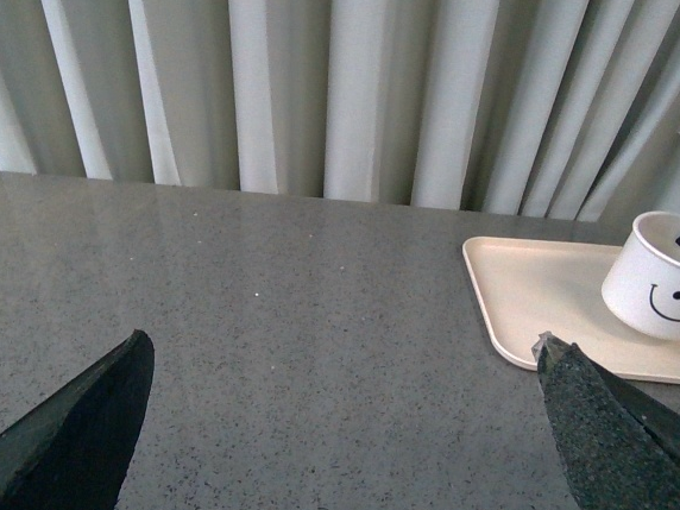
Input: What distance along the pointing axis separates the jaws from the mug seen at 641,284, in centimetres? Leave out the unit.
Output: 25.3
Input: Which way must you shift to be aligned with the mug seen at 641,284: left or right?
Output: right
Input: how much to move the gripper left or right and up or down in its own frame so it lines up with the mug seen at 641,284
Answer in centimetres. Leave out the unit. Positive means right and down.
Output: [28.2, 15.6]
